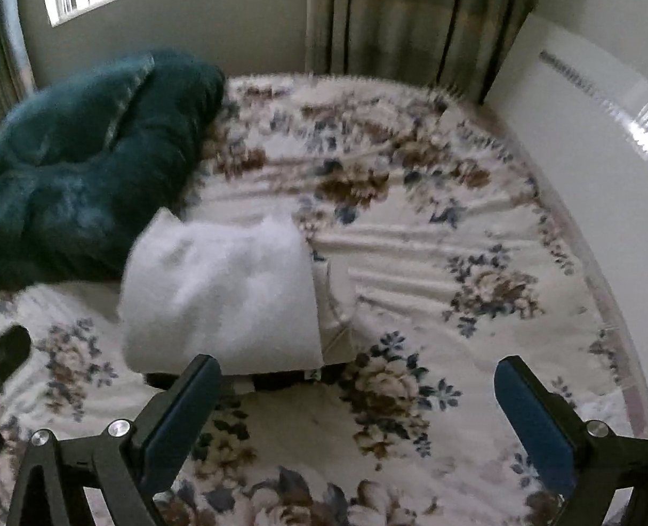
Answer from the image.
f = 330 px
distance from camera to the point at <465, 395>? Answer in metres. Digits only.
0.37
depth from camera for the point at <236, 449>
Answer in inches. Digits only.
13
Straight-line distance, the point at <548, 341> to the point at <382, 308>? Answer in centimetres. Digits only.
27
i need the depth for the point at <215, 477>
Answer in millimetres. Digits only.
307
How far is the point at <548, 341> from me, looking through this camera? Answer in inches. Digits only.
16
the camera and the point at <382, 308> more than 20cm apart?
Yes
